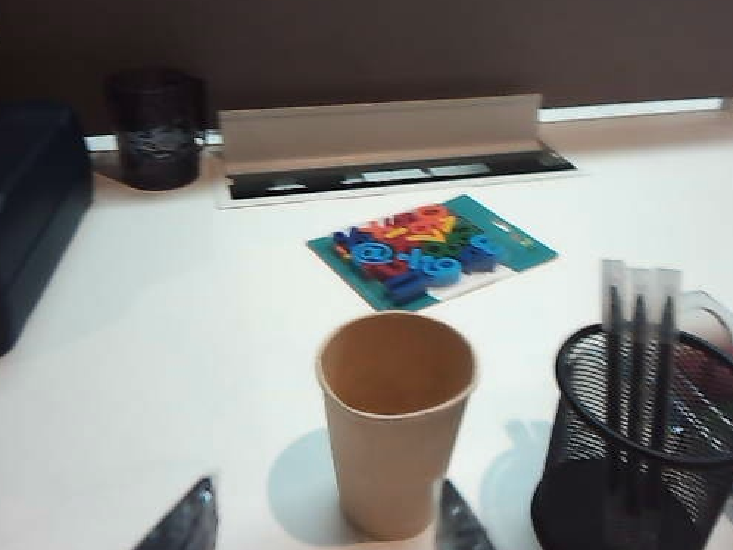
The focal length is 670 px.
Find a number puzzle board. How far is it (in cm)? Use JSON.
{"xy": [415, 259], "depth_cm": 53.4}
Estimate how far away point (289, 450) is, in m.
0.377
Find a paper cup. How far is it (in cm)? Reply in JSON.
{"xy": [396, 372], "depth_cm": 35.0}
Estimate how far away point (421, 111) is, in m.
0.742
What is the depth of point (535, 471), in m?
0.373
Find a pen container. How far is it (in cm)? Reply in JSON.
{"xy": [648, 449], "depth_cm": 26.3}
